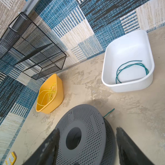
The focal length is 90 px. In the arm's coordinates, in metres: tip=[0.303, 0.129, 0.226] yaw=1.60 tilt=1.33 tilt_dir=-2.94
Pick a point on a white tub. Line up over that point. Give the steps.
White tub: at (126, 86)
Spot straight below the gripper: (138, 162)
Gap right in the picture ≈ 0.040 m, ignoring height (the point only appears left of the landing spot because of the viewpoint)
Gap up in the picture ≈ 0.162 m
Picture right, in the arm's axes = (cos(yaw), sin(yaw)) = (cos(1.60), sin(1.60)) = (-0.029, 1.000)
Picture up, in the arm's axes = (-sin(yaw), cos(yaw)) = (-1.000, -0.029)
Move = gap right × picture right + gap up × picture up = 0.040 × (-0.029, 1.000) + 0.162 × (-1.000, -0.029) = (-0.163, 0.035) m
New position = tip + move = (0.303, 0.129) + (-0.163, 0.035) = (0.140, 0.164) m
Distance to move = √((-0.163)² + 0.035²) = 0.167 m
Already lined up (within 0.02 m)? 0.167 ≥ 0.02, so no
